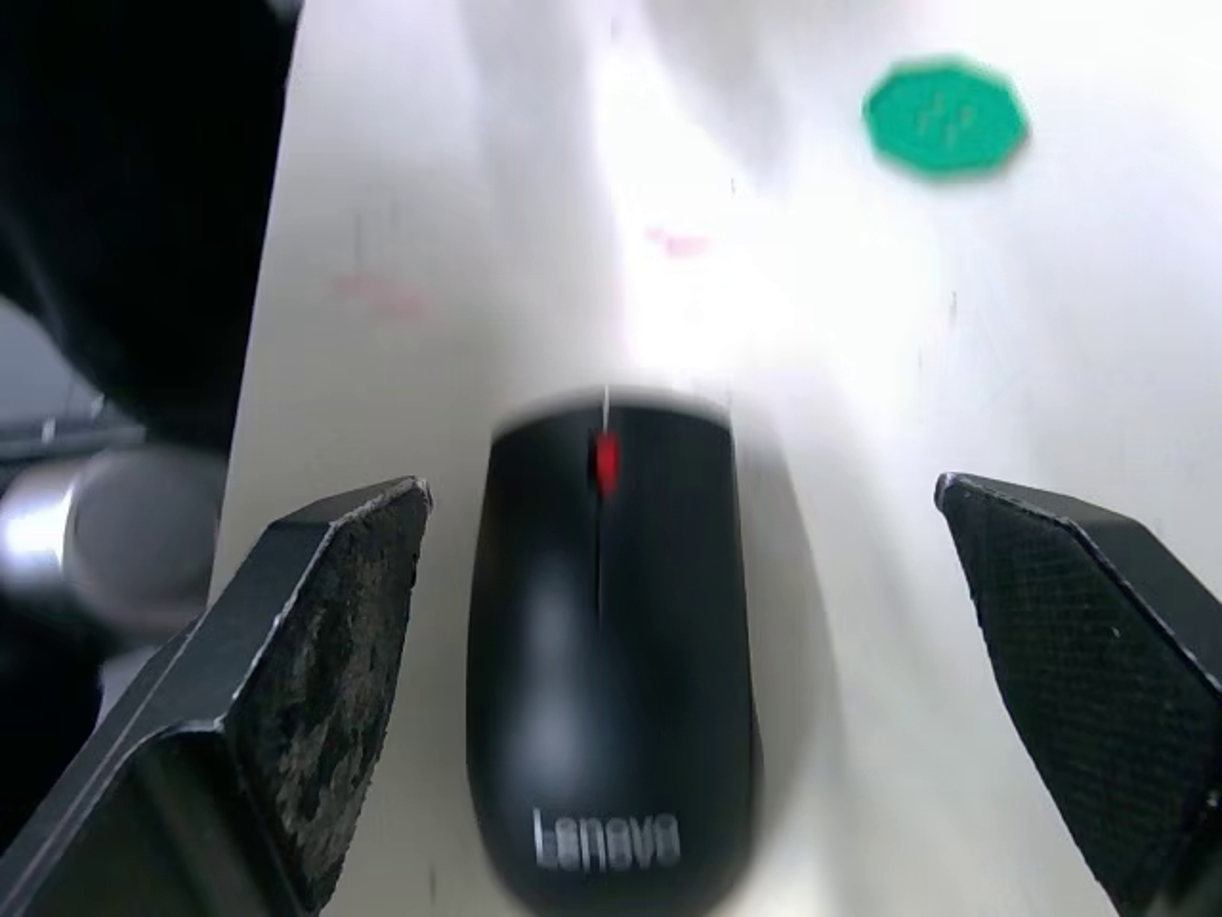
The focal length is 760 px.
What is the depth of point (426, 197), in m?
0.226
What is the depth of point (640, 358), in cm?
19.5
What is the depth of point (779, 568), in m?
0.168
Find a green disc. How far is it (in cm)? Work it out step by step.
Position in the image: (942, 119)
Opposite edges: (869, 131), (1020, 106)
Size in the image = sqrt((1020 - 869)^2 + (131 - 106)^2) = 153 px
True size ≈ 4.3 cm
Depth = focal length * true size / size in the image = 760 * 4.3 / 153 = 21.4 cm
